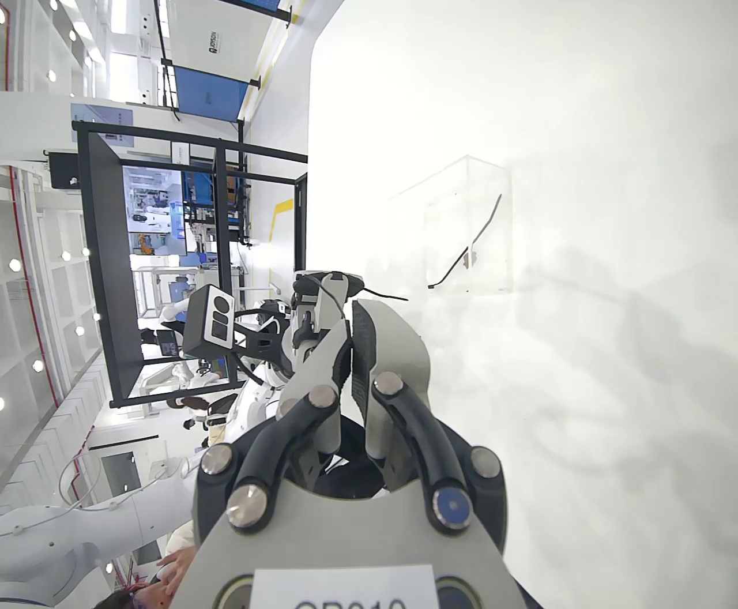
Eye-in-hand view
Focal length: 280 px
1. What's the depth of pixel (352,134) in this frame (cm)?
That's 40.2cm.
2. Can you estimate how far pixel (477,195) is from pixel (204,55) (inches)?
Straight line: 162.0in.
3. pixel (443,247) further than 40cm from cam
No.
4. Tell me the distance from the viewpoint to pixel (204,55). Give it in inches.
112.7in, roughly.
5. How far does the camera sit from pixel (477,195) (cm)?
Maybe 22.2cm.
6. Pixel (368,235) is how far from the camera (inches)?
Somewhere near 14.9in.
